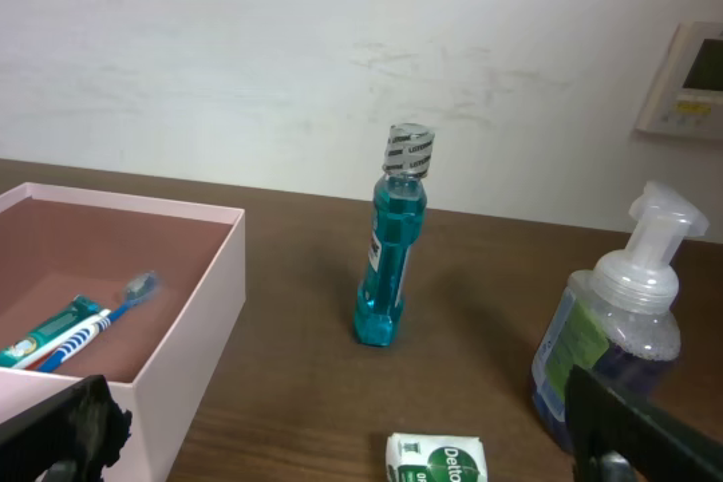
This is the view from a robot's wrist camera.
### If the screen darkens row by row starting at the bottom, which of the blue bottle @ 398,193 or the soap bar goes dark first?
the soap bar

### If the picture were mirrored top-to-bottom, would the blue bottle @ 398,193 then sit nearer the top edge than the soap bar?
no

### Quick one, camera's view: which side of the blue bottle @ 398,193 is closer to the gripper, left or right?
left

